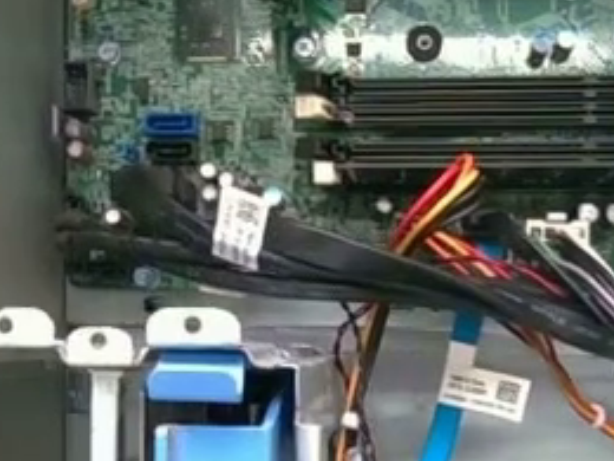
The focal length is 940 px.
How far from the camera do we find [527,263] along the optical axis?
25.6 centimetres

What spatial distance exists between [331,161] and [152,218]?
6.6 cm

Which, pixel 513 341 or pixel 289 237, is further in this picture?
pixel 513 341

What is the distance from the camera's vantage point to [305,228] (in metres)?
0.238

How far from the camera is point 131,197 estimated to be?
0.878 feet

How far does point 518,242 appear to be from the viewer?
25.8cm

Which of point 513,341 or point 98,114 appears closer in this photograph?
point 513,341

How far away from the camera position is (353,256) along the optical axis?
235 mm

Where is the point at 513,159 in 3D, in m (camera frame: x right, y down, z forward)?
(0.064, -0.021, 0.299)

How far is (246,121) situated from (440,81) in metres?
0.064

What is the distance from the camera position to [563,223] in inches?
11.17

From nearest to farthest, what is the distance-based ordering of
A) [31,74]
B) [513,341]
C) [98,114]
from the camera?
[513,341]
[31,74]
[98,114]

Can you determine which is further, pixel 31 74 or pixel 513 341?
pixel 31 74

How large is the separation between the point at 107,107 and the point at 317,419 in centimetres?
16.5

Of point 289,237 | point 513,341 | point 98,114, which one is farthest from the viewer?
point 98,114

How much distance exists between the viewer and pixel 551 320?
246mm

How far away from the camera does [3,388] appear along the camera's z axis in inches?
10.81

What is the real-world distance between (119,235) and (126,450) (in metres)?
0.098

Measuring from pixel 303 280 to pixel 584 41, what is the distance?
0.132m

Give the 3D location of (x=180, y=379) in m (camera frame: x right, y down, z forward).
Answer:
(-0.023, 0.027, 0.166)

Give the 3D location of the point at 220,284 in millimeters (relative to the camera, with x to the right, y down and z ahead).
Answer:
(-23, 15, 254)

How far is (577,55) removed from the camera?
310 mm

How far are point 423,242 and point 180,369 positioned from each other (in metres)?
0.115
